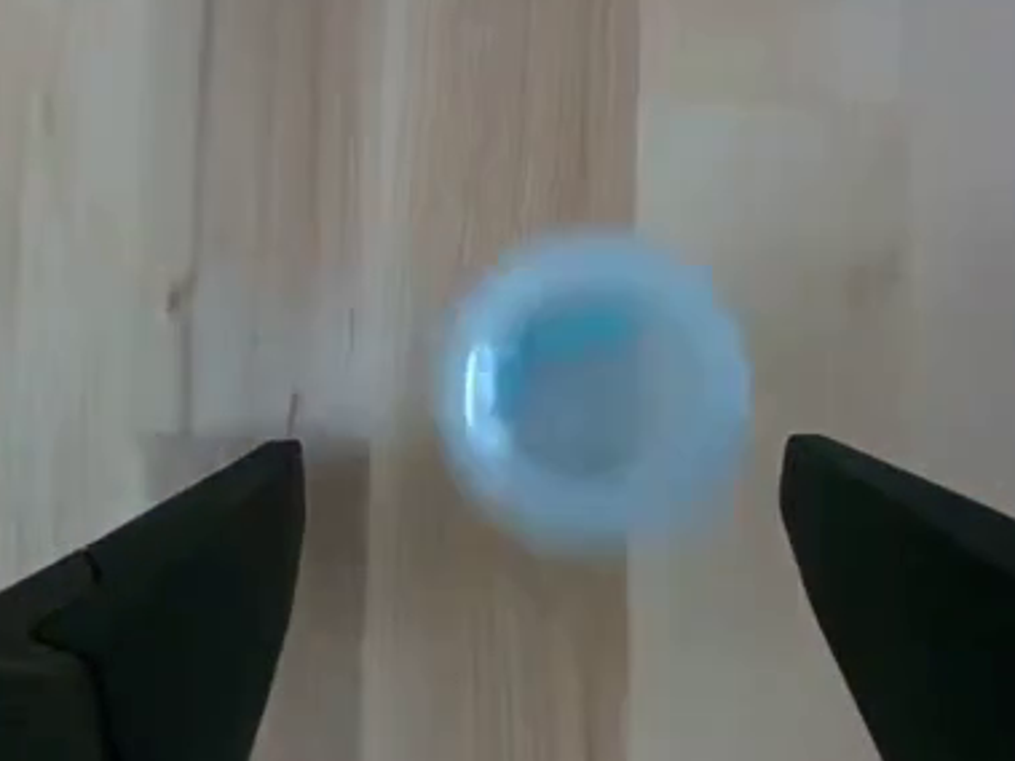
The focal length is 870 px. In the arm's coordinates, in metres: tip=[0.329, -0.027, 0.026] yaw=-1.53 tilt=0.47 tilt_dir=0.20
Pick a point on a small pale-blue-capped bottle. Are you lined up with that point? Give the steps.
Small pale-blue-capped bottle: pixel (595, 384)
Spot straight below the gripper: (542, 467)
Error right in the picture ≈ 0.010 m
Error up in the picture ≈ 0.014 m
Picture right, in the arm's axes = (cos(yaw), sin(yaw)) = (cos(-1.53), sin(-1.53)) = (0.041, -0.999)
Picture up, in the arm's axes = (-sin(yaw), cos(yaw)) = (0.999, 0.041)
Move = error right · picture right + error up · picture up = 0.010 · (0.041, -0.999) + 0.014 · (0.999, 0.041) = (0.014, -0.009) m
Goal = tip + move = (0.329, -0.027) + (0.014, -0.009) = (0.343, -0.036) m
Distance to move = √(0.014² + (-0.009)²) = 0.017 m
Lined up (within 0.02 m)? 0.017 < 0.02, so yes
